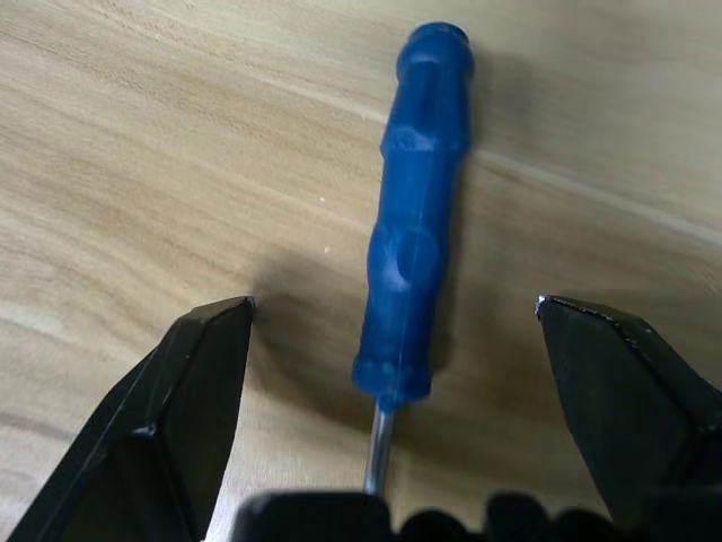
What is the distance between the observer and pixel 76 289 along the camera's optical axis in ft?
0.364

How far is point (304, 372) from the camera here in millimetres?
106

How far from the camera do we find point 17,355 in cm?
10.8

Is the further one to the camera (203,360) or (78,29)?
(78,29)

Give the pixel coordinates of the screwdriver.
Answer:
[415,204]

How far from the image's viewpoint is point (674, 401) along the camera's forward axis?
0.063 meters

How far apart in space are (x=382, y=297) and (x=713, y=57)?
0.111 m

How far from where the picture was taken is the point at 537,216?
0.109 meters

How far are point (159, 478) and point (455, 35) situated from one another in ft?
0.345

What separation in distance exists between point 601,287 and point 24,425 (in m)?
0.143

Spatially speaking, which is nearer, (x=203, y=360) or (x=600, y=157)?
(x=203, y=360)

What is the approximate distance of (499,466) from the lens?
0.323ft

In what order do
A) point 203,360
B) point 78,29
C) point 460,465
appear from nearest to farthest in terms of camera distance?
1. point 203,360
2. point 460,465
3. point 78,29

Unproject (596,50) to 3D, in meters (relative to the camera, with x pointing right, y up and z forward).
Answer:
(0.063, 0.060, 0.117)

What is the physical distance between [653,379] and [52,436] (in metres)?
0.126

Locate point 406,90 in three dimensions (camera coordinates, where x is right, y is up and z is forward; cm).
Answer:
(1.0, 4.1, 10.0)

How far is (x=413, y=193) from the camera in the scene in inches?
3.77

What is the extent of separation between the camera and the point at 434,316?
0.316 ft
